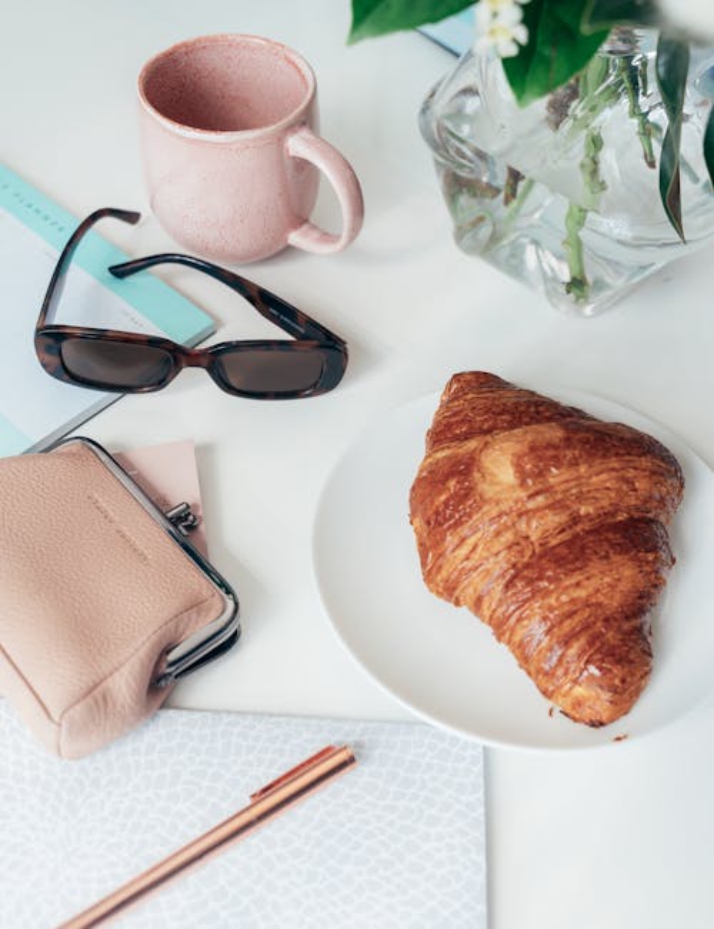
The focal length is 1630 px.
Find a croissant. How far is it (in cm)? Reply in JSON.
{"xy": [547, 537], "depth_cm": 64.4}
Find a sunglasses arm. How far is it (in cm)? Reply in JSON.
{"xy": [246, 290], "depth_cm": 77.3}
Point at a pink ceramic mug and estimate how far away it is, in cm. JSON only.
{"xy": [239, 149], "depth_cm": 73.5}
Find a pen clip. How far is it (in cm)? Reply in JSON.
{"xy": [296, 771], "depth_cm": 64.1}
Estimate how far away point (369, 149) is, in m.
0.876
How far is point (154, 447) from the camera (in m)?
0.721
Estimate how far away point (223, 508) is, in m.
0.717
